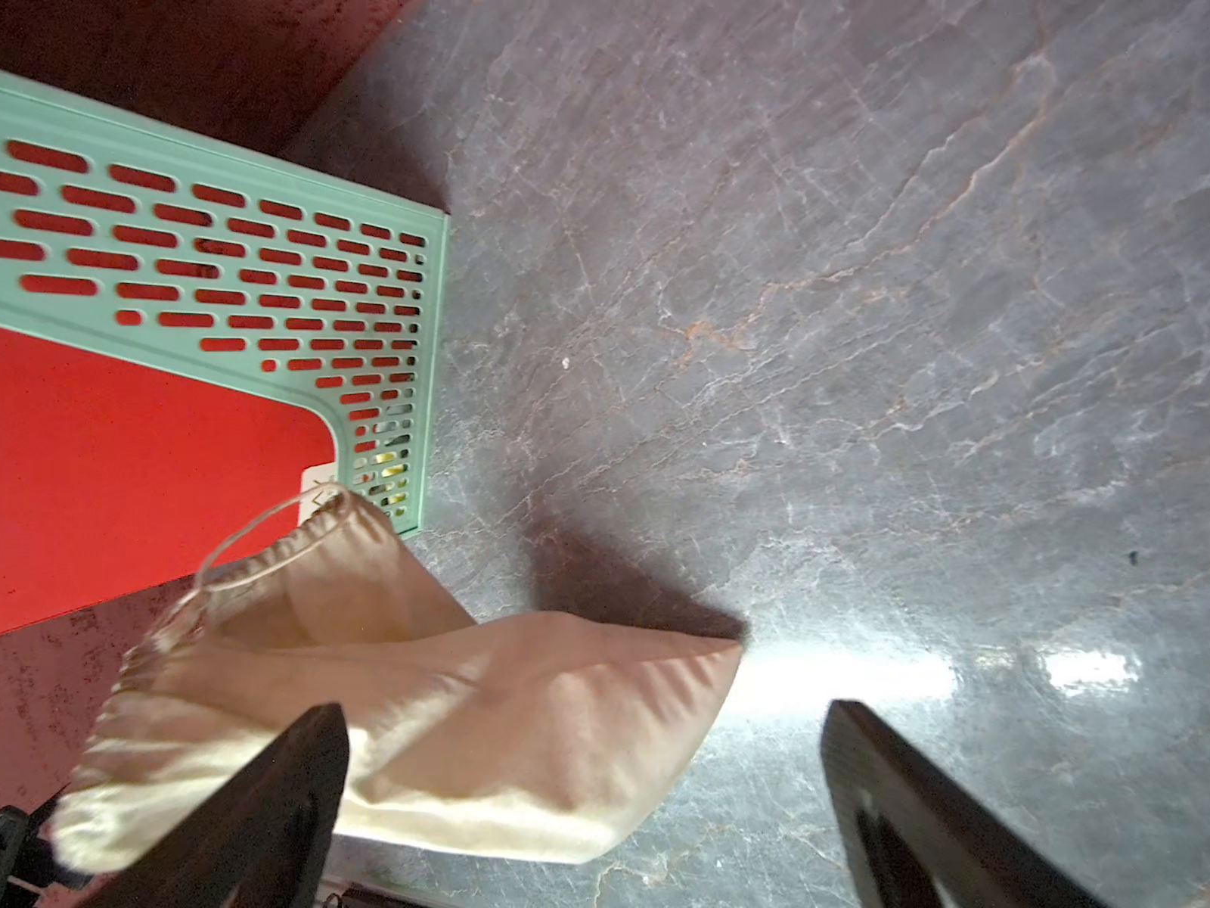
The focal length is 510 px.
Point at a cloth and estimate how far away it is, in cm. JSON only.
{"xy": [528, 726], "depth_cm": 27.1}
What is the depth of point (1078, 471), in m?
0.237
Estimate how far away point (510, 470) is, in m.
0.406
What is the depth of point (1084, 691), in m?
0.247
